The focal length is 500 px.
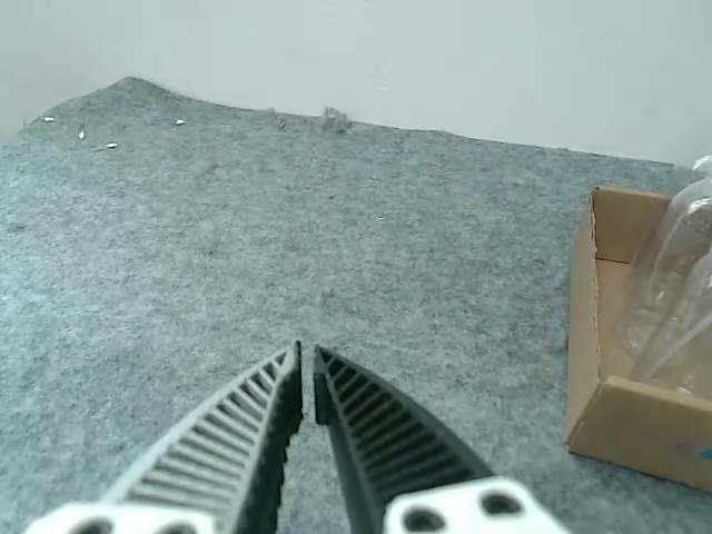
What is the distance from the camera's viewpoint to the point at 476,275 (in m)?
0.296

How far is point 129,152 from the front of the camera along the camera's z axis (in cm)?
40.7

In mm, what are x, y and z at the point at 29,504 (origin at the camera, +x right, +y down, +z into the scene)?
(-138, 99, 212)

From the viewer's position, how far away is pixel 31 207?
0.357m

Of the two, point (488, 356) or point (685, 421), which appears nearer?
point (685, 421)

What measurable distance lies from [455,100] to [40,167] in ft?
1.130

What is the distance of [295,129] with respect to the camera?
42.5 cm

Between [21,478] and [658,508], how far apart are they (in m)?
0.266

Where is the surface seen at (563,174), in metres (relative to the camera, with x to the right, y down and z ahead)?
(0.156, -0.073, 0.379)

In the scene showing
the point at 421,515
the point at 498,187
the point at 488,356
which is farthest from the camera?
the point at 498,187

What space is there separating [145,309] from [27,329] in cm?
6.0

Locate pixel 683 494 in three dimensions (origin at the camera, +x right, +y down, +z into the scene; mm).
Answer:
(136, 92, 208)

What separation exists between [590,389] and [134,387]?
0.203 m

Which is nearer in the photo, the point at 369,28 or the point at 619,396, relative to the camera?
the point at 619,396

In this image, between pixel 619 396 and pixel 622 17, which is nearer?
pixel 619 396

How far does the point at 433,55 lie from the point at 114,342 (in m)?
0.340

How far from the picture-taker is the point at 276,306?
28.3cm

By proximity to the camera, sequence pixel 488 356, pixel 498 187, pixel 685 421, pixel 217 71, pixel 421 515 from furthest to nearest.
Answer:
pixel 217 71 > pixel 498 187 > pixel 488 356 > pixel 685 421 > pixel 421 515

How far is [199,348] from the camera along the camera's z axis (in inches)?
10.23

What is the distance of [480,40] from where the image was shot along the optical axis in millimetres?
413

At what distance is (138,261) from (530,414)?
0.236 m

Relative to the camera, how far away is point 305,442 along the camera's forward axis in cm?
21.9

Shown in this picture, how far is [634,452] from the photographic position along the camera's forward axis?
0.674 ft
